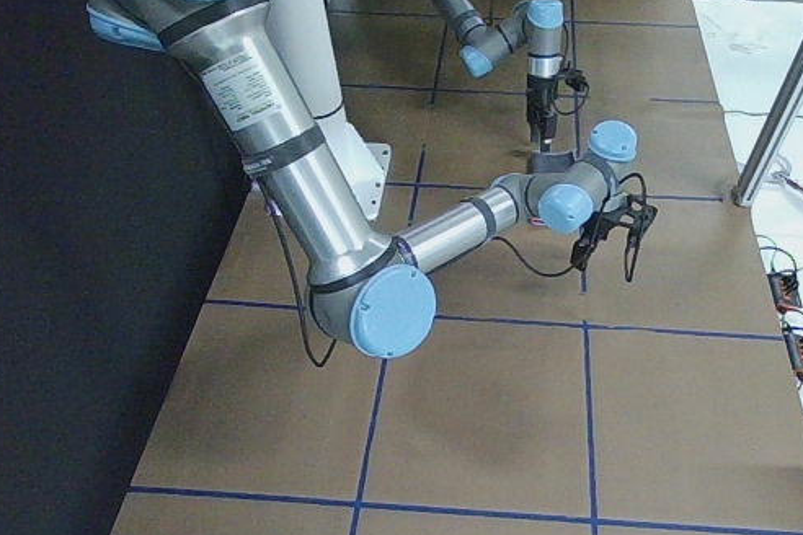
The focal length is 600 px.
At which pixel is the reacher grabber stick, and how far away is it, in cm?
(780, 170), 165.5 cm
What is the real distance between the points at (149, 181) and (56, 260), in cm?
30.8
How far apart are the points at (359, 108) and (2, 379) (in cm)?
112.1
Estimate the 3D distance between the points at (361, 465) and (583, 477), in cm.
38.9
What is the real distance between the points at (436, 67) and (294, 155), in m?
1.291
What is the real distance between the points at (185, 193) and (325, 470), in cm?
71.9
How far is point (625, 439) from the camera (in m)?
1.092
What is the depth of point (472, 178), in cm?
149.8
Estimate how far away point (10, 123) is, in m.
0.798
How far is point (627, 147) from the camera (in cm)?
94.5
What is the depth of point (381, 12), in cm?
195.9
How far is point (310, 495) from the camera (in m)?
1.032
